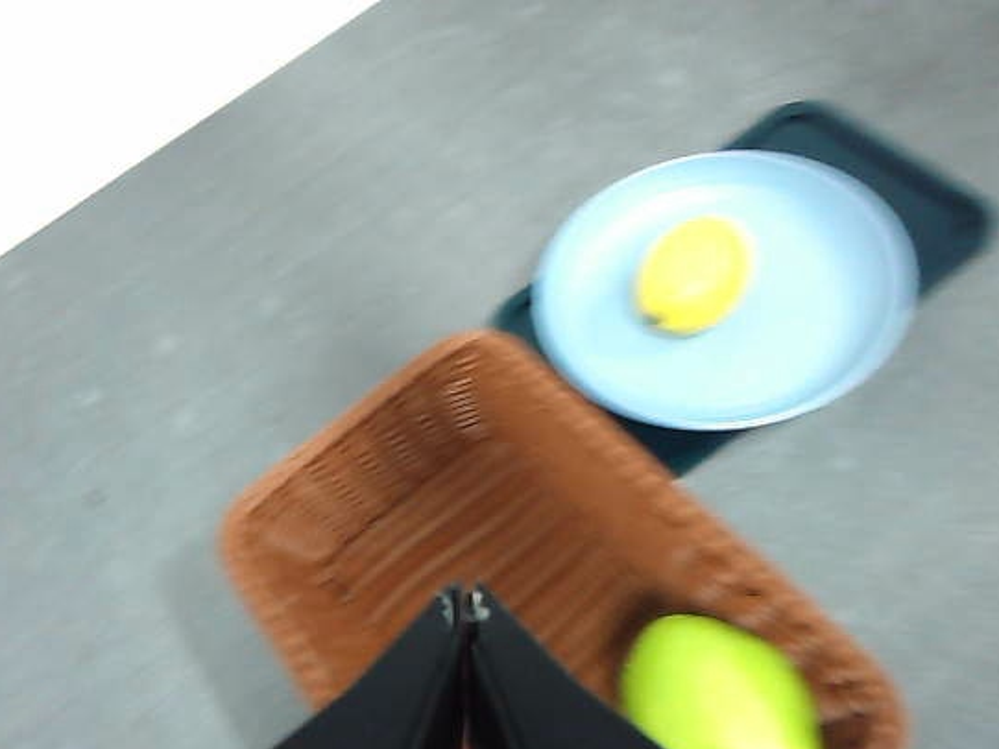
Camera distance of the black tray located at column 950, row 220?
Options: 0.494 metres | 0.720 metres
0.494 metres
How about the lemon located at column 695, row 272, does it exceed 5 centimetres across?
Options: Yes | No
Yes
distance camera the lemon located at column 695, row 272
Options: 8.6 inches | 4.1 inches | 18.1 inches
18.1 inches
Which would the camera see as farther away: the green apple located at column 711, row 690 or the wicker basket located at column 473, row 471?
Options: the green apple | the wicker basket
the wicker basket
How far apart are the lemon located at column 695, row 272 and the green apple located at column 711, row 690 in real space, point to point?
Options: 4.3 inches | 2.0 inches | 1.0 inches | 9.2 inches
9.2 inches
